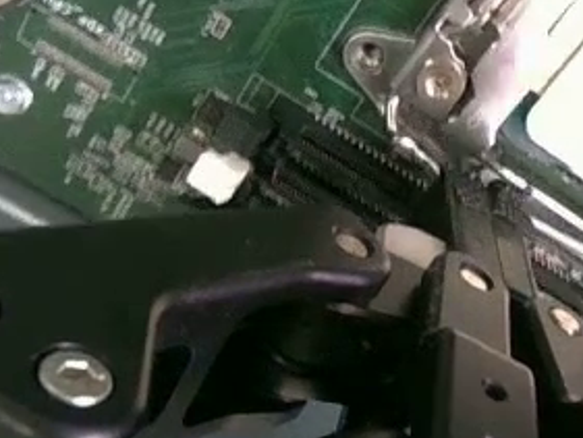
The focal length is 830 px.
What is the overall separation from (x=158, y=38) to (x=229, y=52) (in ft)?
0.043

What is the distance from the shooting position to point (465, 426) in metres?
0.080

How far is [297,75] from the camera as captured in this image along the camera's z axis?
0.513 ft

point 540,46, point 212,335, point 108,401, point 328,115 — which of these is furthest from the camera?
point 328,115

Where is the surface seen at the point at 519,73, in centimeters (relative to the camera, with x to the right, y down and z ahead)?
(4.0, -2.5, 14.1)

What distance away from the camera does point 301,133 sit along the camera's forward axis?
0.158 meters

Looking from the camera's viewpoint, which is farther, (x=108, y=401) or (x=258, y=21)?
(x=258, y=21)

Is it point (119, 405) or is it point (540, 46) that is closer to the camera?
point (119, 405)

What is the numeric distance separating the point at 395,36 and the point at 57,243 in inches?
3.23

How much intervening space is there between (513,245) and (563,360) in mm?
32

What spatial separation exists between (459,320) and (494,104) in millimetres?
55

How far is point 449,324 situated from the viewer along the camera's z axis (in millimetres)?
102

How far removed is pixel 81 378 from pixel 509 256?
82 millimetres

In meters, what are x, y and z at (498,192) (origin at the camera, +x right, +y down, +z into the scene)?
(0.039, -0.005, 0.151)

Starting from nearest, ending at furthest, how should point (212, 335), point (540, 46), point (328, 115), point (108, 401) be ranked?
point (108, 401)
point (212, 335)
point (540, 46)
point (328, 115)

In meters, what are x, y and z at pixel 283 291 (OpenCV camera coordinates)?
(-0.001, 0.009, 0.100)

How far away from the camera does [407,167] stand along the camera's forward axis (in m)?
0.162

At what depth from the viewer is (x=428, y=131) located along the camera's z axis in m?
0.153

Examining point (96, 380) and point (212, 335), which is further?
point (212, 335)

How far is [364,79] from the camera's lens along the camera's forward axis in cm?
15.3

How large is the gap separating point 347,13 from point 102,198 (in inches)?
2.52

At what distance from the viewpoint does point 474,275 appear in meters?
0.120

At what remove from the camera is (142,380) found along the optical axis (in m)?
0.075
